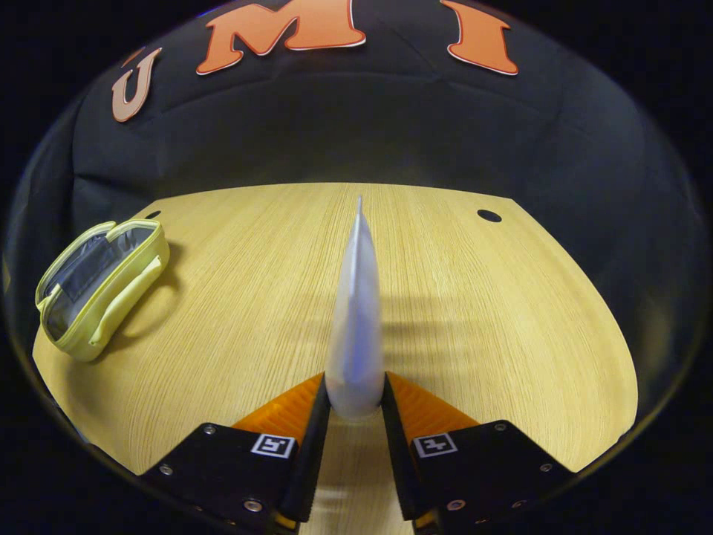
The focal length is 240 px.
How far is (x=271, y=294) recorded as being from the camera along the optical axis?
0.279 m

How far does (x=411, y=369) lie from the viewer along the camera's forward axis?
198 mm

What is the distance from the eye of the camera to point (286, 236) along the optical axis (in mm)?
384

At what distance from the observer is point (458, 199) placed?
19.76 inches

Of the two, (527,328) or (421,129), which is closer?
(527,328)

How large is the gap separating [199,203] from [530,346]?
2.490 feet

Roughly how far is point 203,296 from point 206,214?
30.6 cm

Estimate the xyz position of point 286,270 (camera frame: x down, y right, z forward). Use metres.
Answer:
(0.005, -0.095, 0.314)

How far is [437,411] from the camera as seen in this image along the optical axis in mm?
91

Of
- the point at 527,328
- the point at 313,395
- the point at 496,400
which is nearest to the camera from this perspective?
the point at 313,395

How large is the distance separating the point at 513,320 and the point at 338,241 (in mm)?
281

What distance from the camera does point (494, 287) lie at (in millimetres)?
283

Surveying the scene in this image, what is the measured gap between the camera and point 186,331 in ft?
0.741

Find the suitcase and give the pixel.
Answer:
(96,286)

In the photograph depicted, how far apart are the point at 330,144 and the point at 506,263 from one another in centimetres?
44.2

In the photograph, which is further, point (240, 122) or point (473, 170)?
point (473, 170)

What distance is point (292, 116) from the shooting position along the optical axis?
15.76 inches

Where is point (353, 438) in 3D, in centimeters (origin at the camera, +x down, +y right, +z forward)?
(15.4, -0.1, 14.4)
